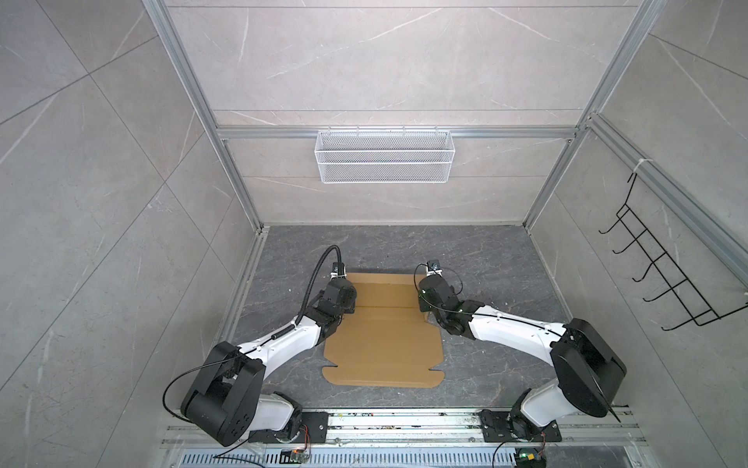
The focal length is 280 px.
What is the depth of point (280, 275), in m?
1.07
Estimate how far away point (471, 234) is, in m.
1.21
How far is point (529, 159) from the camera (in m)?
1.04
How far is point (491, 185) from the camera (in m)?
1.13
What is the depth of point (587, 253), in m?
0.94
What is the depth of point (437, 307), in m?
0.69
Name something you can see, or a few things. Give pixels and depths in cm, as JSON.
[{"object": "white wire mesh basket", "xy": [339, 156], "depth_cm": 91.9}]
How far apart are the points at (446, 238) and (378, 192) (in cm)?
34.2
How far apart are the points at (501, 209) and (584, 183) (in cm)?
32.0
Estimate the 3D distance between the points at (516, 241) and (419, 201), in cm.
43.6
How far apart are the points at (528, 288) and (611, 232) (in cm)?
31.3
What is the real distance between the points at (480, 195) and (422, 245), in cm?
31.5
